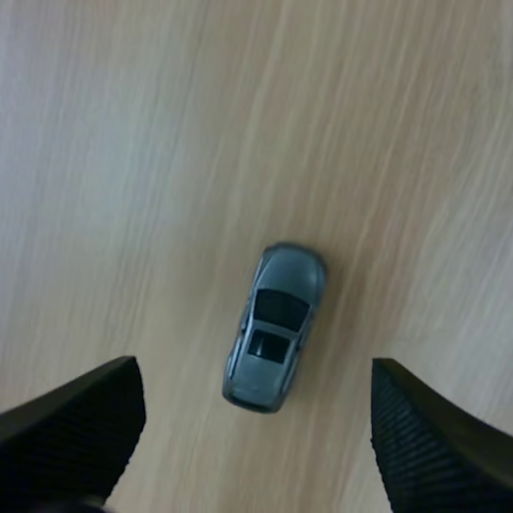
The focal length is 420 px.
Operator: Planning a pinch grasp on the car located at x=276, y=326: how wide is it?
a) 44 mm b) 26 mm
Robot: b)
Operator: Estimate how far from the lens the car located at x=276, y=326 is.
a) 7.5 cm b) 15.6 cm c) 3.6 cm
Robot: b)
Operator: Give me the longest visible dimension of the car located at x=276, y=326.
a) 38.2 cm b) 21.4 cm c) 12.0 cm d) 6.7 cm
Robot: d)
